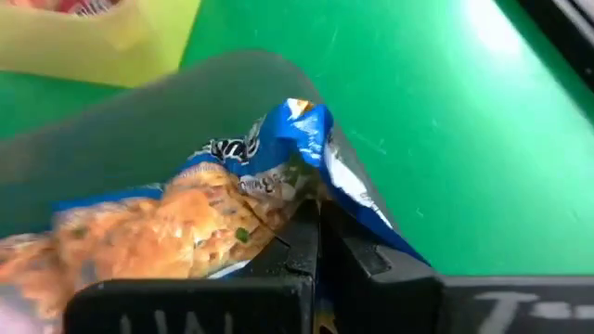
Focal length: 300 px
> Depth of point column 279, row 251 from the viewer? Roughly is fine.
~69 millimetres
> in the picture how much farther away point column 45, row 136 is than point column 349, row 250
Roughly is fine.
~96 millimetres
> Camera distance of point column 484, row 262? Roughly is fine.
~147 millimetres
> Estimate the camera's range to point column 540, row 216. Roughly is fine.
~155 millimetres
